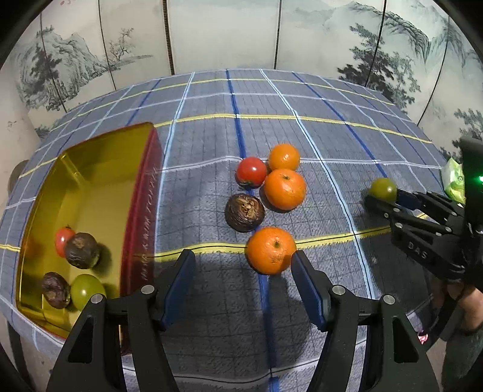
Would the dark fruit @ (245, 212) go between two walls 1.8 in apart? Yes
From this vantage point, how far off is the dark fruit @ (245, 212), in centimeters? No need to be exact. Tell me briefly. The camera is separated from the dark fruit @ (245, 212) by 15 cm.
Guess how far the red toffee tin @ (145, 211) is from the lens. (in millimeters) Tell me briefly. The red toffee tin @ (145, 211) sits 144 mm from the camera.
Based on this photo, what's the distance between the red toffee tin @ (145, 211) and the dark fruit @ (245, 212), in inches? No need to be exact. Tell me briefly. From the red toffee tin @ (145, 211) to the dark fruit @ (245, 212) it is 3 in.
